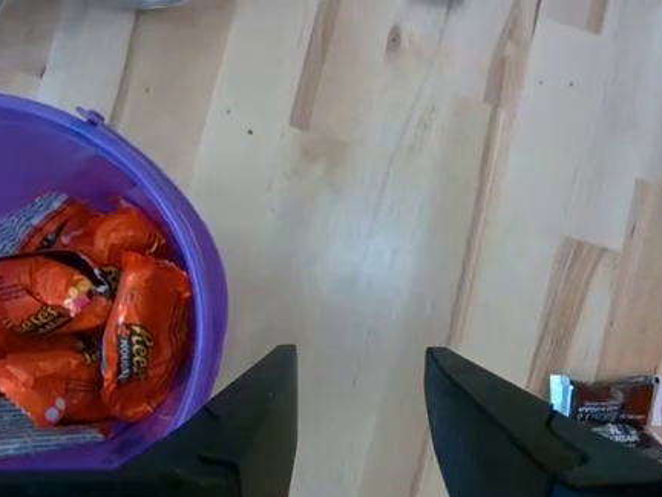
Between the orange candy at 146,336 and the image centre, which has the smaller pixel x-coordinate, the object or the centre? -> the object
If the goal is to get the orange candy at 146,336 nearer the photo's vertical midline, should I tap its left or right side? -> left
